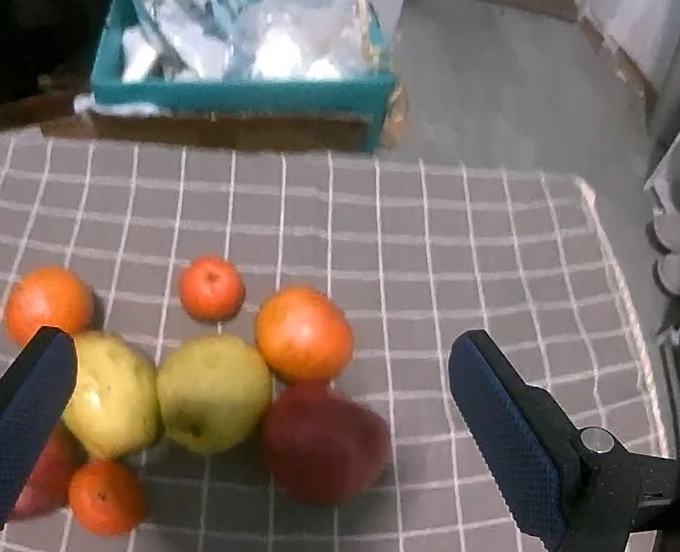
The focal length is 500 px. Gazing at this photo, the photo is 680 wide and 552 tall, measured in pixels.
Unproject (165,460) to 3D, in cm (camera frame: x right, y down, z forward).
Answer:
(-10.4, 11.9, 28.3)

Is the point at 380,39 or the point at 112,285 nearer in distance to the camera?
the point at 112,285

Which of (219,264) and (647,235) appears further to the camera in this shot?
(647,235)

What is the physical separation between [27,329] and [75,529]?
5.03 inches

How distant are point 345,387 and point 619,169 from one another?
110.6 centimetres

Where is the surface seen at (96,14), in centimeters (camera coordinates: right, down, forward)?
(-32.5, -35.2, 54.5)

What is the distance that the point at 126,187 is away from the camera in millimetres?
366

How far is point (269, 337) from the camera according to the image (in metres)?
0.291

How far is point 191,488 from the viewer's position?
277 mm

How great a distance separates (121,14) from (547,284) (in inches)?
23.71

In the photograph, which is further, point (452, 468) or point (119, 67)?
point (119, 67)

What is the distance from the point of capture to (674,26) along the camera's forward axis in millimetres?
1166

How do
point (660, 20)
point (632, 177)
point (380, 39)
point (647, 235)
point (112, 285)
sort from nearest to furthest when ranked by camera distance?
1. point (112, 285)
2. point (380, 39)
3. point (647, 235)
4. point (632, 177)
5. point (660, 20)

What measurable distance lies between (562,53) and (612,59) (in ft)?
0.755

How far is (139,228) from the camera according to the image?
1.179 ft

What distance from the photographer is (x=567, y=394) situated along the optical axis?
1.107 ft

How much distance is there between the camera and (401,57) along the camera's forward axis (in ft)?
3.942

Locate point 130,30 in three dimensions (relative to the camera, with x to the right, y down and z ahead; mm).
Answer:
(-274, -324, 558)

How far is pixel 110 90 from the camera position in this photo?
46.5 centimetres

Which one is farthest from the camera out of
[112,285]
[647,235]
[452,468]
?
[647,235]

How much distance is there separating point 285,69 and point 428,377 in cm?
37.8

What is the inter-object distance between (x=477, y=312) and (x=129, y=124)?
0.420 meters

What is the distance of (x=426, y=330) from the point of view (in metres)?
0.365
